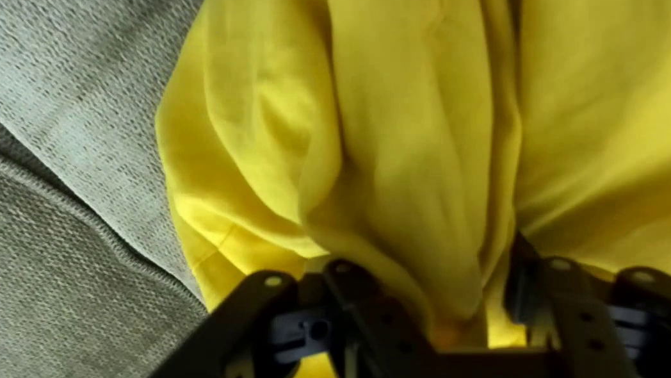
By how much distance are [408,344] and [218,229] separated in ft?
0.318

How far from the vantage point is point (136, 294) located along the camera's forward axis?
305mm

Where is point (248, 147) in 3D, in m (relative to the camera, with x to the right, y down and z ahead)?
(-0.027, -0.013, 0.144)

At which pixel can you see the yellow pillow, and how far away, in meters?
[632,91], 0.133 meters

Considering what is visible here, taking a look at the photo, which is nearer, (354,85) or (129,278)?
(354,85)

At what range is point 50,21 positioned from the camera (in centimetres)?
19.9

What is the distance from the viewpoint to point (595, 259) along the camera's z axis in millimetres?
146

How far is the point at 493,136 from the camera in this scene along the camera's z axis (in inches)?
5.33

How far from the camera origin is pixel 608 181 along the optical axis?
14.0cm

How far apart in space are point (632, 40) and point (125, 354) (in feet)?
1.087

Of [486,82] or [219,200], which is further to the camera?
[219,200]

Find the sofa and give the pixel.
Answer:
(57,296)

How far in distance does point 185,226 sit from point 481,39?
0.119 metres

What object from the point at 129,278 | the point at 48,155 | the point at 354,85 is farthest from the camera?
the point at 129,278

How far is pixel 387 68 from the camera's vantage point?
0.393ft

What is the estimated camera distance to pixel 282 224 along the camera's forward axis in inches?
6.05

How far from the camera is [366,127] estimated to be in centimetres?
12.6

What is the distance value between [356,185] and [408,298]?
0.110 feet

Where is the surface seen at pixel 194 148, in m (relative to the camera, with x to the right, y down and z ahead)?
(-0.049, -0.014, 0.164)
